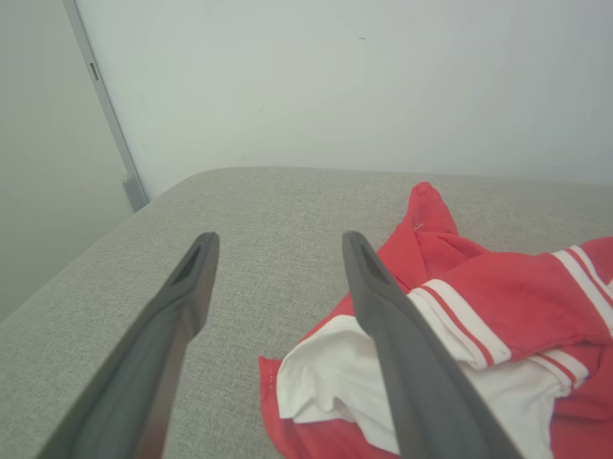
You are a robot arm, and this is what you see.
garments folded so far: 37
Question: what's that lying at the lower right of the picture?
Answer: it's a crumpled red and white piece of fabric, likely a garment.

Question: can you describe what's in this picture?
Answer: a crumpled red and white piece of clothing lies on a grey speckled surface, with striped bands showing on part of it. two dark gripper fingers reach in from the bottom, and there's a plain pale wall behind.

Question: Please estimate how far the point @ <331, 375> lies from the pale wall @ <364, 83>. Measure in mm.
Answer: Just about 532mm.

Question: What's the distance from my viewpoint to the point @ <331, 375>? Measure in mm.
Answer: The point @ <331, 375> sits about 163mm away.

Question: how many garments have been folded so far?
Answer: 37 garments have been folded so far.

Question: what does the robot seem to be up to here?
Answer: it looks like it's getting ready to grab or handle the crumpled cloth, maybe to straighten or fold it.

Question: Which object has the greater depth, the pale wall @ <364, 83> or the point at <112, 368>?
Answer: It's the pale wall @ <364, 83>.

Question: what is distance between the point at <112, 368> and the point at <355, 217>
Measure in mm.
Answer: I'd say 296mm.

